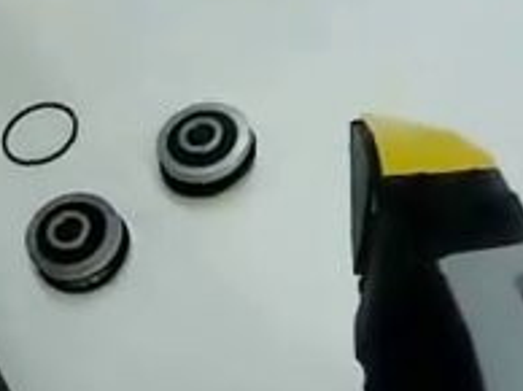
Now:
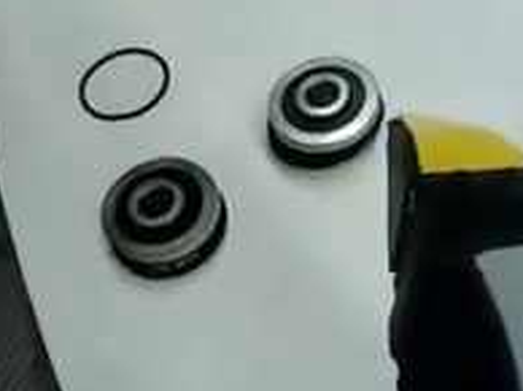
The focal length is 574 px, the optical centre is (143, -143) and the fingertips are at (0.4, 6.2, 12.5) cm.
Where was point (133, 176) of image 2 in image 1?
[49, 209]
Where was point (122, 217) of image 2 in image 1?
[42, 242]
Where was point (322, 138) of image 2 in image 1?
[203, 171]
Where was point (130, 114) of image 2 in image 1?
[45, 159]
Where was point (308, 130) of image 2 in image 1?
[191, 165]
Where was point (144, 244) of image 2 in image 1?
[61, 264]
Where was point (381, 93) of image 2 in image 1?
[252, 130]
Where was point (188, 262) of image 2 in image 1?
[99, 277]
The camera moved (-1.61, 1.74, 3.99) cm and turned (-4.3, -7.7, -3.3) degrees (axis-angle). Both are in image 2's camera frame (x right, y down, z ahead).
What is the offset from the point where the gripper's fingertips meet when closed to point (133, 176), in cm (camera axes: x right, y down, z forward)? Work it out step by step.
Match in image 1: (49, 209)
Lens distortion: too large to triangulate
Depth by eye ≈ 18.1 cm
Right of the camera ≈ -0.3 cm
Down from the camera ≈ 11.3 cm
Offset = (right, down, depth) - fingertips = (-0.3, 11.3, 18.1) - (0.4, 6.2, 12.5) = (-0.7, 5.1, 5.6) cm
Is that point where the fingertips would close? no
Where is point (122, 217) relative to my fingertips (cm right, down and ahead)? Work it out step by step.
Match in image 1: (42, 242)
Lens distortion: too large to triangulate
Depth by eye ≈ 16.7 cm
Right of the camera ≈ -0.7 cm
Down from the camera ≈ 12.2 cm
Offset = (right, down, depth) - fingertips = (-0.7, 12.2, 16.7) - (0.4, 6.2, 12.5) = (-1.1, 6.0, 4.2) cm
Is that point where the fingertips would close? no
